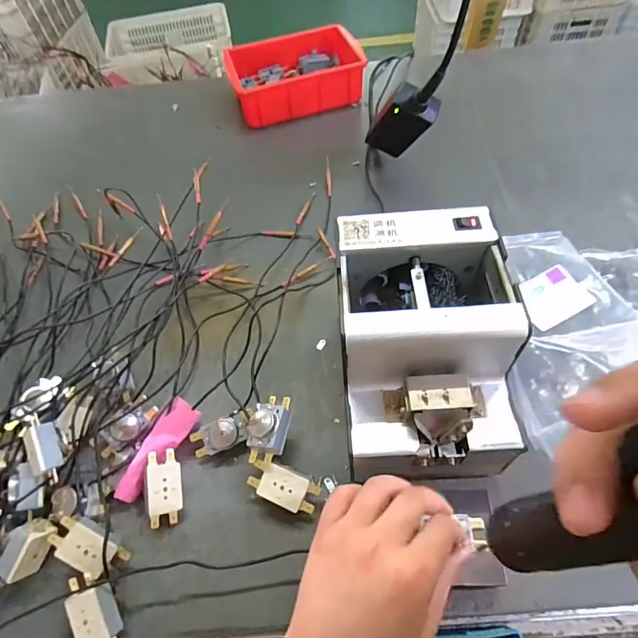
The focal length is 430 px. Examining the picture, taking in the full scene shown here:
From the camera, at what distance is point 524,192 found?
55.8 cm

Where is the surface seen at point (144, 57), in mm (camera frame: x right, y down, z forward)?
(-690, -1035, 1714)

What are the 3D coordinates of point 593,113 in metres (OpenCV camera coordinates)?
(0.400, -0.299, 0.630)

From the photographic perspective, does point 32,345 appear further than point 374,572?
Yes

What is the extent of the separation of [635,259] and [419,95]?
28.5 centimetres

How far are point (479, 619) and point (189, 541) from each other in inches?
9.18

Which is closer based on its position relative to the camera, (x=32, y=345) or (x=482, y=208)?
(x=482, y=208)

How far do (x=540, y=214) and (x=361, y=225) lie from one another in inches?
12.30

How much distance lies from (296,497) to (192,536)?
0.095m

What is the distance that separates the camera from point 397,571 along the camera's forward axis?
0.790ft

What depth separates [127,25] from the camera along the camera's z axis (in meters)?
1.878

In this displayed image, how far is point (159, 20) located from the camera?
6.290 feet

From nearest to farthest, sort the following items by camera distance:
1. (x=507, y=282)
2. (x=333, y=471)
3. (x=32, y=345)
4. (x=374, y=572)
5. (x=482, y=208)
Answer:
(x=374, y=572), (x=507, y=282), (x=482, y=208), (x=333, y=471), (x=32, y=345)

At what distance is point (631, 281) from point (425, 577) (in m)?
0.369

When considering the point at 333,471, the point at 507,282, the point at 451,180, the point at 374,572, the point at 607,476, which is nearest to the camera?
the point at 607,476

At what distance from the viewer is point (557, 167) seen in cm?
57.5

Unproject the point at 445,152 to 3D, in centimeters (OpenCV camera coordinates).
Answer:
(18.0, -23.6, 61.6)

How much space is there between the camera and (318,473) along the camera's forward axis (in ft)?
1.263

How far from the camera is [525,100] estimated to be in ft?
2.102

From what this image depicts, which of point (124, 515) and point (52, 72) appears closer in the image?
point (124, 515)

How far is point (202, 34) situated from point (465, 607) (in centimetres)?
228.4

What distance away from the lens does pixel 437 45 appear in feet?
5.456

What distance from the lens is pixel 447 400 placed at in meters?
0.306
